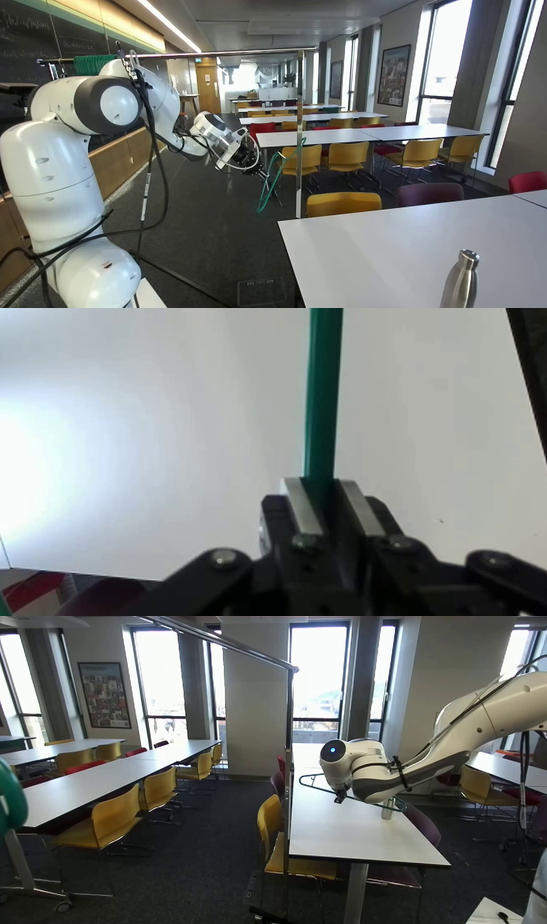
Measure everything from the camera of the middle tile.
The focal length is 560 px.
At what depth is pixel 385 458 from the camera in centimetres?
58.3

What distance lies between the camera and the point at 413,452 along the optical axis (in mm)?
558

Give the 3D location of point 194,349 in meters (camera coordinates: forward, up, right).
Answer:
(0.739, 0.150, -0.106)

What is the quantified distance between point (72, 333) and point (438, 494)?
70.4cm

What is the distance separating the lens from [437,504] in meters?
0.557

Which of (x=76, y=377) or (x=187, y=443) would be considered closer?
(x=187, y=443)

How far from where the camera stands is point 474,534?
1.767 feet

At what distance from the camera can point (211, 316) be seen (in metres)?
0.701

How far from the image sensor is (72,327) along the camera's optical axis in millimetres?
954

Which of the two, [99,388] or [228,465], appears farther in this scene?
[99,388]

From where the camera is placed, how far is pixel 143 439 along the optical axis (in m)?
0.891

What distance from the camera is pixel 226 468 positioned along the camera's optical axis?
763 mm

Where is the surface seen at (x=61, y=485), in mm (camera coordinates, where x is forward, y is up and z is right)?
(1161, -51, -453)

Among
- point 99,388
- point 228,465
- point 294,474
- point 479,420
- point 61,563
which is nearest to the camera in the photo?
point 479,420

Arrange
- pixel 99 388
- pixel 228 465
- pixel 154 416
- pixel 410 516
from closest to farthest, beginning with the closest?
pixel 410 516 < pixel 228 465 < pixel 154 416 < pixel 99 388

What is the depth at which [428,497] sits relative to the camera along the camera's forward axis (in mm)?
560

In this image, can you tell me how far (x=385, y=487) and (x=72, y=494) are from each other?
76.5 centimetres

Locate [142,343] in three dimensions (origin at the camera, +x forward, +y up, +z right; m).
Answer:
(0.820, 0.177, -0.197)

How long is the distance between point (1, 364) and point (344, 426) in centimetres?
94.6

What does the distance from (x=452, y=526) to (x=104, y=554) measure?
2.472 feet

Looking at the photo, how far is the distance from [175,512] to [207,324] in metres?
0.316

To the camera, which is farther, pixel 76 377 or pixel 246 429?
pixel 76 377

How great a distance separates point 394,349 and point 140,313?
418mm
